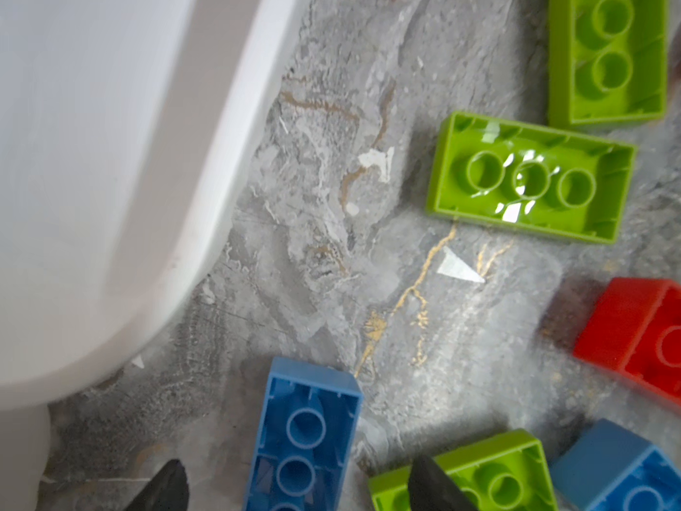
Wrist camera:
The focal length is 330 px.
Operator: How distant is the upside-down blue lego near (298, 467) from the gripper fingertips? No need to be exact.
Robot: 2 cm
